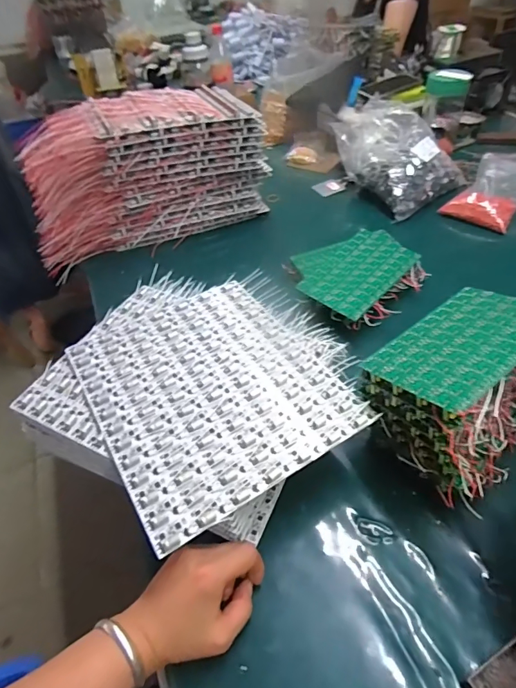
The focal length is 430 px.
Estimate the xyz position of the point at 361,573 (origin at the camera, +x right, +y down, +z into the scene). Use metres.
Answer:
(0.099, 0.219, 0.407)

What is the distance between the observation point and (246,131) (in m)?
0.786

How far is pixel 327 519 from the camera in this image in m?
0.443

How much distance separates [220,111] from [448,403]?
2.182 feet

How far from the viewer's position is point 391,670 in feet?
1.157

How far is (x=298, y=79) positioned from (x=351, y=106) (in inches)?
10.10

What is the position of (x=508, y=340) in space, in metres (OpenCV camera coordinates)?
(0.242, -0.003, 0.411)

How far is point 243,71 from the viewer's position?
1580 millimetres

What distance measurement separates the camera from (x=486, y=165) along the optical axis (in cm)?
88.5

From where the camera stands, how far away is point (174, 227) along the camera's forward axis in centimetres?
82.8

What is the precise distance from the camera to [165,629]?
1.121 ft

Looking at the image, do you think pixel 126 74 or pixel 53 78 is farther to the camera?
pixel 53 78

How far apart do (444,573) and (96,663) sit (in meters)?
0.320

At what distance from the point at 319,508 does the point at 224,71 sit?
1150 mm

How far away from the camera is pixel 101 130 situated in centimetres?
68.3

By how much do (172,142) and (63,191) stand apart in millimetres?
203

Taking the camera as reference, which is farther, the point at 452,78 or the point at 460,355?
the point at 452,78

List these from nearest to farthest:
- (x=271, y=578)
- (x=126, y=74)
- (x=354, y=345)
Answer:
(x=271, y=578) → (x=354, y=345) → (x=126, y=74)

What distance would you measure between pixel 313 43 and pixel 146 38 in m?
1.074

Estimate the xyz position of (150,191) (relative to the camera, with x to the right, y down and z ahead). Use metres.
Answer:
(-0.194, -0.276, 0.773)

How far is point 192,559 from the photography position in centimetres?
36.7

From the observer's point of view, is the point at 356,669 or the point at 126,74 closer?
the point at 356,669

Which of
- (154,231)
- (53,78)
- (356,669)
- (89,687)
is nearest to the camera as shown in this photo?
(89,687)
